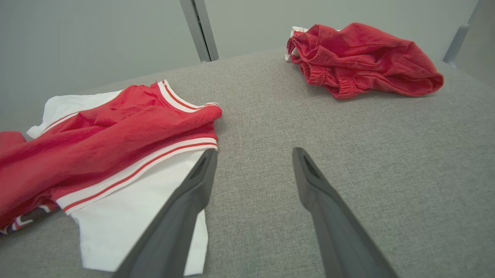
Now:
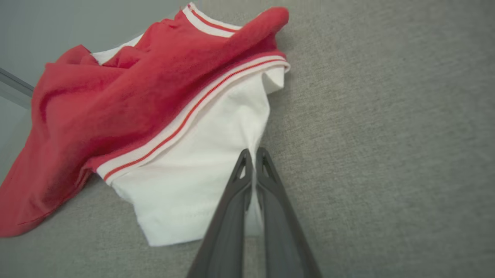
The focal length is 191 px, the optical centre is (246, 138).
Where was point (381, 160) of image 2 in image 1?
[256, 209]
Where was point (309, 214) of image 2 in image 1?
[210, 241]
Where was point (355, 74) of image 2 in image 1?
[255, 155]
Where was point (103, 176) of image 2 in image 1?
[63, 206]
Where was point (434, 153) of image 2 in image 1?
[283, 207]
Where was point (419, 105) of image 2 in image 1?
[282, 178]
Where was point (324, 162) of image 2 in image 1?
[225, 207]
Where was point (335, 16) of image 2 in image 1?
[254, 115]
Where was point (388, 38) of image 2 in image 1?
[277, 136]
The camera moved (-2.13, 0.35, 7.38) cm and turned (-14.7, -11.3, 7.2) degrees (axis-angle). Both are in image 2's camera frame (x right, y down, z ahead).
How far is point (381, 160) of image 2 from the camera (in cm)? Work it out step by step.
In image 1: (256, 209)
Lens distortion: small
With the camera's turn undone = (256, 209) rotated by (14.7, 11.3, -7.2) degrees = (299, 154)
Parallax in x = 299 − 381 = -82 px
Pixels from centre = 299 − 246 = 53 px
Depth = (focal length × move right − pixels from centre × move ahead) / parallax = (191 × (-2.13) − 53 × 7.38) / (-82) = (-406.83 − 391.14) / (-82) = -797.97 / (-82) = 9.7 cm
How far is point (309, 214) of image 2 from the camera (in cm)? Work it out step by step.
In image 1: (210, 241)
Lens distortion: small
With the camera's turn undone = (210, 241) rotated by (14.7, 11.3, -7.2) degrees = (259, 185)
Parallax in x = 259 − 309 = -50 px
Pixels from centre = 259 − 246 = 13 px
Depth = (focal length × move right − pixels from centre × move ahead) / parallax = (191 × (-2.13) − 13 × 7.38) / (-50) = (-406.83 − 95.94) / (-50) = -502.77 / (-50) = 10.1 cm
